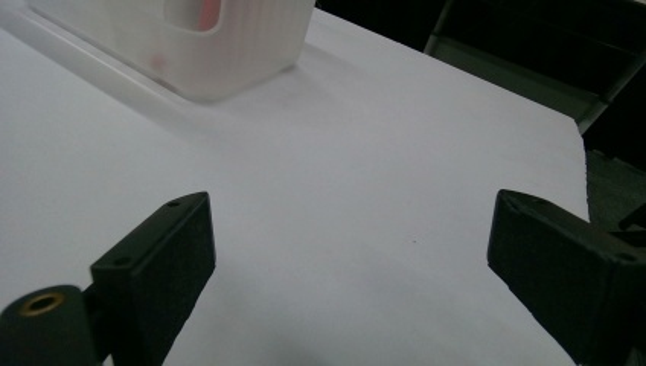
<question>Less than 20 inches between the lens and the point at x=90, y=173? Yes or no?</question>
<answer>Yes.</answer>
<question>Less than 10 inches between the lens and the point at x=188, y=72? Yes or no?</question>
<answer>Yes.</answer>
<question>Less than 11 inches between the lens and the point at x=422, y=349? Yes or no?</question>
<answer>Yes.</answer>
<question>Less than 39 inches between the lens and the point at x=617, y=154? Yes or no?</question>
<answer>No.</answer>
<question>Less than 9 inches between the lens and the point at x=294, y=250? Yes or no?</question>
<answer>Yes.</answer>
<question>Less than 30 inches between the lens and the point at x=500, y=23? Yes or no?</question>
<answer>No.</answer>
